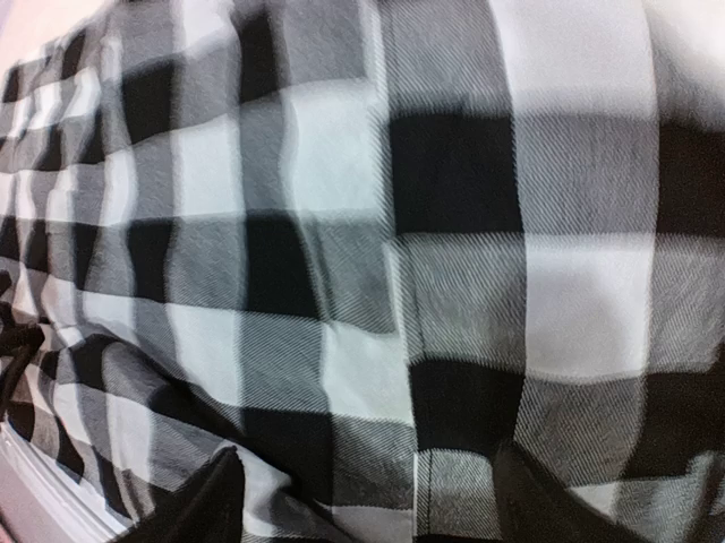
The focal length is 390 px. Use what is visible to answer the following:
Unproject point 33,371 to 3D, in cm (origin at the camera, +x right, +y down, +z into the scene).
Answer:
(-23.8, 7.3, 20.0)

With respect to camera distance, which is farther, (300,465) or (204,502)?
(300,465)

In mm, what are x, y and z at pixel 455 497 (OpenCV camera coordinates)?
(33, 83, 121)

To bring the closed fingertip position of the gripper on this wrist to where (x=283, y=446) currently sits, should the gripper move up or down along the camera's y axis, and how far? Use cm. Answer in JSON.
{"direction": "down", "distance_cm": 2.0}

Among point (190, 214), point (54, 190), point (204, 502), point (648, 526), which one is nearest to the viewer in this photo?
point (204, 502)

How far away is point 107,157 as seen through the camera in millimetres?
182

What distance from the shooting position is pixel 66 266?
0.203 metres

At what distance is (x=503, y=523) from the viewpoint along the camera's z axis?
0.278 feet

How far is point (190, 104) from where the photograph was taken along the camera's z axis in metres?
0.154

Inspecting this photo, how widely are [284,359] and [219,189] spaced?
73 millimetres

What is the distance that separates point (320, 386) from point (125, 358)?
0.116m

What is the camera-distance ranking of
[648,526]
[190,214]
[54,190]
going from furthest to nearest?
[54,190] > [190,214] > [648,526]

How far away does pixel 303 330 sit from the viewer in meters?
0.140

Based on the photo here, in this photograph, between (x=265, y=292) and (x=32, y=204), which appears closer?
(x=265, y=292)

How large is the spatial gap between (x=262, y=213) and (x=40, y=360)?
21.6 centimetres

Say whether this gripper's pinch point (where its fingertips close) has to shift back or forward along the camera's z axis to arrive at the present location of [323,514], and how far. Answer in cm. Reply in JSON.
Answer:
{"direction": "forward", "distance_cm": 4.8}

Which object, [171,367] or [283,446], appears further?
[171,367]

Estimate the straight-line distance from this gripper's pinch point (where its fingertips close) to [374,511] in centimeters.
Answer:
5.9

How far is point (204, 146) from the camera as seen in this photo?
15.0 centimetres

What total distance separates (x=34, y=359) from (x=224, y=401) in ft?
0.604

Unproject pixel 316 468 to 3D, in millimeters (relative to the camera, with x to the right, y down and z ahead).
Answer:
(-19, 80, 141)

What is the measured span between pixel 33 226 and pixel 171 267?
0.174 m

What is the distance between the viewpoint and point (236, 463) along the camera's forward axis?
9.1 centimetres

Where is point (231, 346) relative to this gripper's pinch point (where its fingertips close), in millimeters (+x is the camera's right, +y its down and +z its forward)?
(-56, -21, 59)

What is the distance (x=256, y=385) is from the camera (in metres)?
0.149

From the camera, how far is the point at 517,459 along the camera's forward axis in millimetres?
79

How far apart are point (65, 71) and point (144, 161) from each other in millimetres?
172
